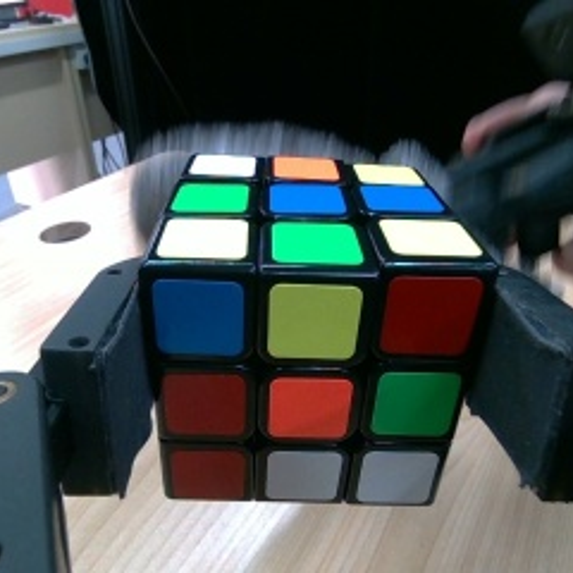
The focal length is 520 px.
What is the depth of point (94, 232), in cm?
49.8
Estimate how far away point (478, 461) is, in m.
0.25
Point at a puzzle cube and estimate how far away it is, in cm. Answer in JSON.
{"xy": [309, 342], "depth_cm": 9.2}
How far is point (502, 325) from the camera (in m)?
0.09
